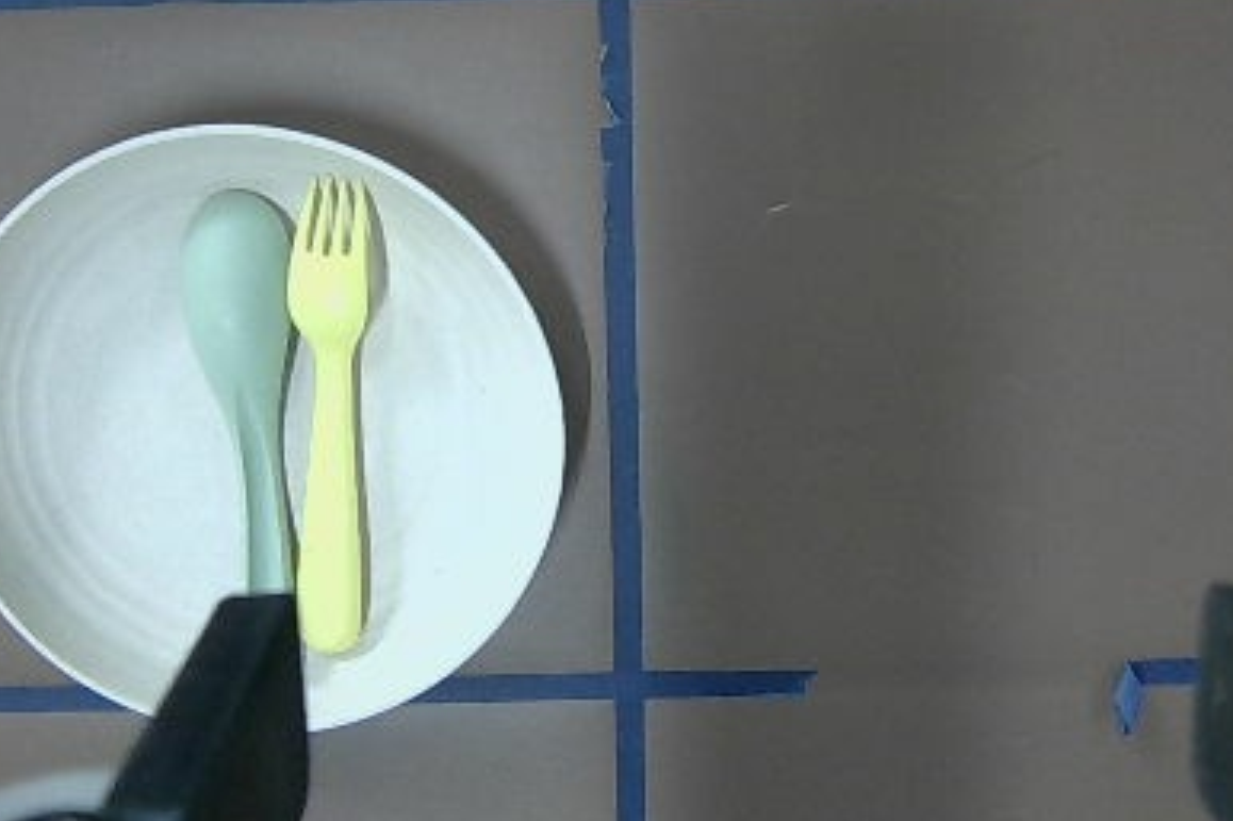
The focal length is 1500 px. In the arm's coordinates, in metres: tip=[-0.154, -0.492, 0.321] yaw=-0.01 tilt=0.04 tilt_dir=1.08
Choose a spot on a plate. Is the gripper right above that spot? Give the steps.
Plate: pixel (75, 468)
Spot straight below the gripper: (682, 211)
Gap right in the image ≈ -0.200 m
Gap up in the image ≈ -0.081 m
Image right, in the arm's axes = (cos(yaw), sin(yaw)) = (cos(-0.01), sin(-0.01)) = (1.000, -0.010)
Image up, in the arm's axes = (-sin(yaw), cos(yaw)) = (0.010, 1.000)
Move = gap right × image right + gap up × image up = -0.200 × (1.000, -0.010) + (-0.081) × (0.010, 1.000) = (-0.201, -0.079) m
Target = tip + move = (-0.154, -0.492) + (-0.201, -0.079) = (-0.355, -0.571) m
Length of the move = √((-0.201)² + (-0.079)²) = 0.216 m
Lined up (within 0.02 m)? 0.216 ≥ 0.02, so no
